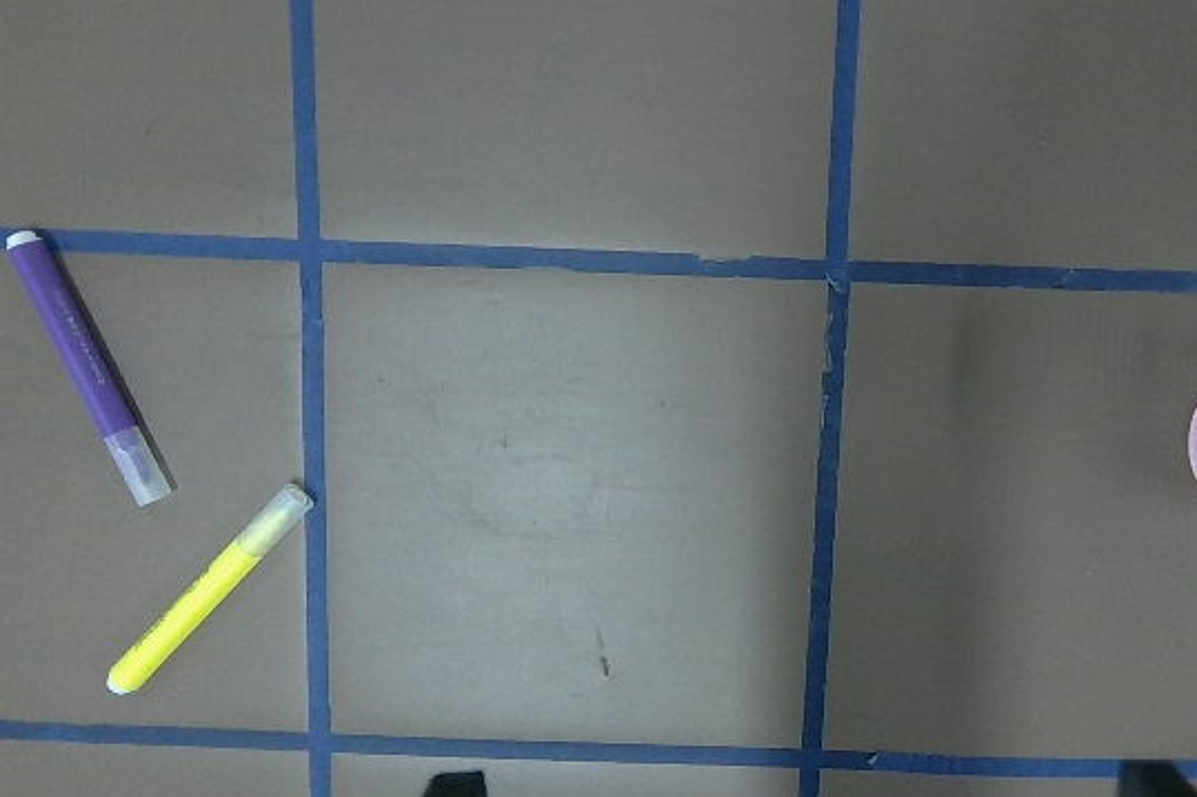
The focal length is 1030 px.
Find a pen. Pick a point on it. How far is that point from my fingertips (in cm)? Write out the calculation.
Where the fingertips would meet: at (796, 788), depth: about 16.0 cm
Pen: at (32, 258), depth: about 46.0 cm
Forward = object depth - fingertip depth = 46.0 - 16.0 = 30.0 cm
Right of the fingertips: about -31.9 cm
Down from the fingertips: about -13.0 cm
Distance = sqrt(forward^2 + right^2 + down^2) = sqrt(30.0^2 + (-31.9)^2 + (-13.0)^2) = 45.7 cm
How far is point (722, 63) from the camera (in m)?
0.457
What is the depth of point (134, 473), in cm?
47.6
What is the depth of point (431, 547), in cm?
49.2
